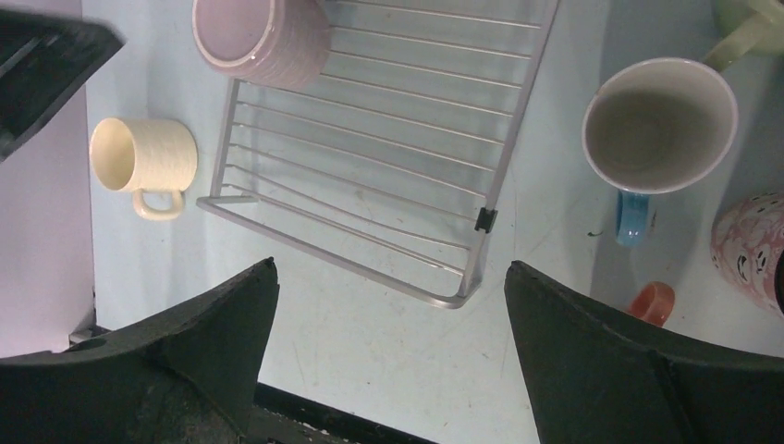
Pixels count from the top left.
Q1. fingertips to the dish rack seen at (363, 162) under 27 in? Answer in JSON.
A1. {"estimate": true}

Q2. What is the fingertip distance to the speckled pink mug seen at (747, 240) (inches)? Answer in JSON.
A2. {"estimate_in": 9.9}

